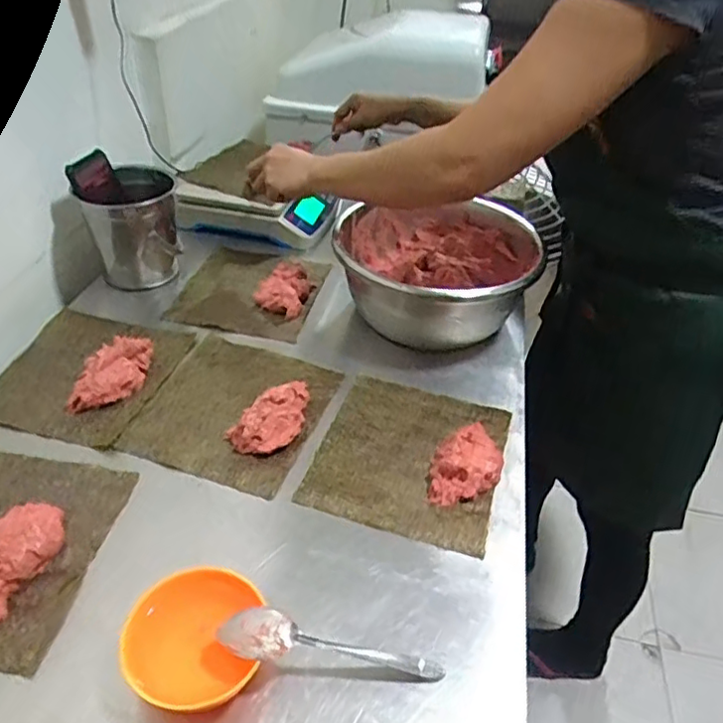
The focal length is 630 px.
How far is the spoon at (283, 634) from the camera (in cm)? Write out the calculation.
Edges: (217, 638), (442, 667)
Real size across the line of sight ~ 17.2 cm
Apparent size = sqrt((442 - 217)**2 + (667 - 638)**2) = 227 px
Depth = focal length * real size / apparent size = 630 * 17.2 / 227 = 47.7 cm
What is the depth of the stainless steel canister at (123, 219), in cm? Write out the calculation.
Edges: (97, 148), (152, 288)
Real size across the line of sight ~ 21.3 cm
Apparent size = sqrt((152 - 97)**2 + (288 - 148)**2) = 150 px
Depth = focal length * real size / apparent size = 630 * 21.3 / 150 = 89.5 cm
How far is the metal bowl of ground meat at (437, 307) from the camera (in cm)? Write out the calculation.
Edges: (335, 255), (545, 257)
Real size across the line of sight ~ 28.2 cm
Apparent size = sqrt((545 - 335)**2 + (257 - 255)**2) = 210 px
Depth = focal length * real size / apparent size = 630 * 28.2 / 210 = 84.6 cm
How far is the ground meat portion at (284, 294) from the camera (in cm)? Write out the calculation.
Edges: (299, 263), (271, 313)
Real size across the line of sight ~ 8.0 cm
Apparent size = sqrt((299 - 271)**2 + (313 - 263)**2) = 57 px
Depth = focal length * real size / apparent size = 630 * 8.0 / 57 = 88.4 cm
